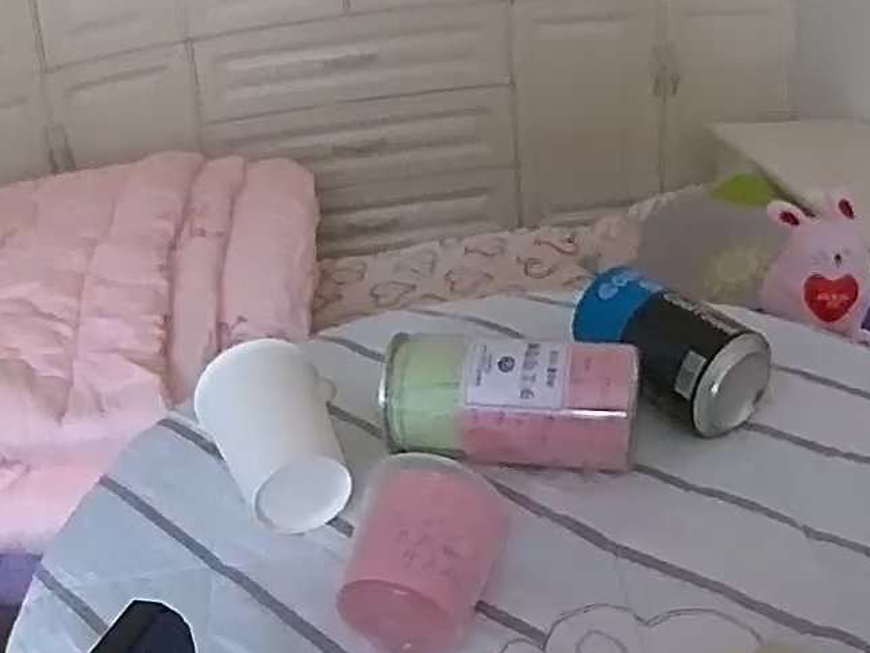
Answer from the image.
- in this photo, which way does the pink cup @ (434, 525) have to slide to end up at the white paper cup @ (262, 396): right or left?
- left
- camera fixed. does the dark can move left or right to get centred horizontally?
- left
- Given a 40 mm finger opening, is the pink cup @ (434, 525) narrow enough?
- nope
